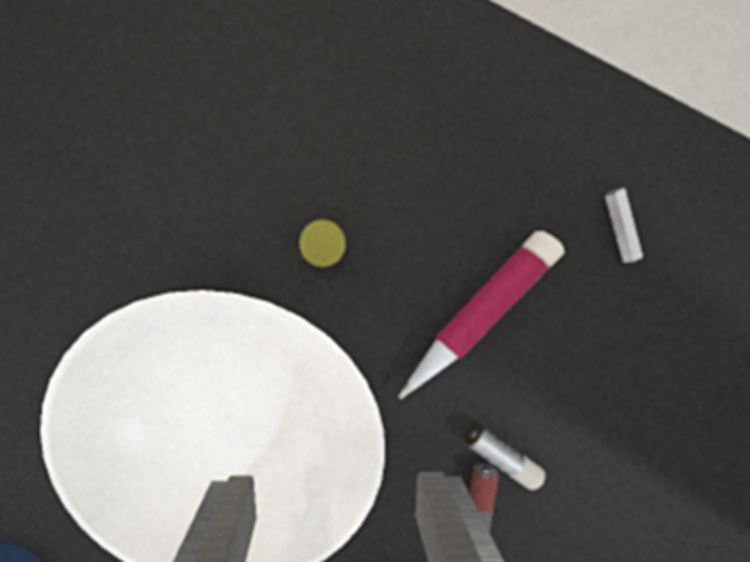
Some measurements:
1. Would moving the gripper 20 cm in its pointing direction leave it still before the driver bit? Write 1 for yes and 0 for no.
0
2. left or right to line up w/ the battery seen at [483, 491]?
right
3. How far does the TCP still need to travel forward to reach the level of the battery seen at [505, 456], in centimetres? Digits only.
10.3
4. In which lateral direction, left or right, does the driver bit sit relative to the gripper?
right
5. The cap: offset from the fingertips, in the hand frame, in centimetres? Digits only. Positive means right and up and forward.
-0.6, 6.1, 9.8
